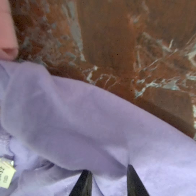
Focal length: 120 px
Prompt: whats the distance gripper tips -> the neck label located at (3,172)
(in metres) Round it.
Response: 0.09 meters

